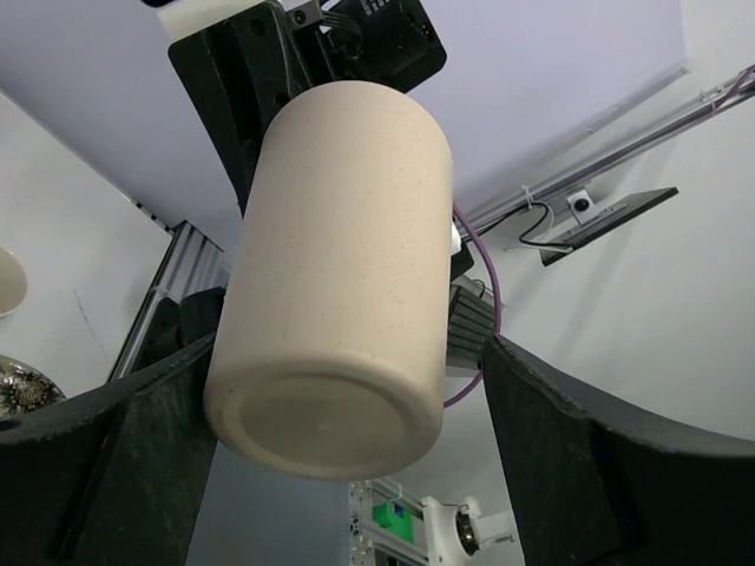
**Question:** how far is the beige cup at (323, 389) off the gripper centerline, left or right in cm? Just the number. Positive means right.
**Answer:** -0.5

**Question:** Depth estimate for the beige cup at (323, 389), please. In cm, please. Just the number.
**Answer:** 10.5

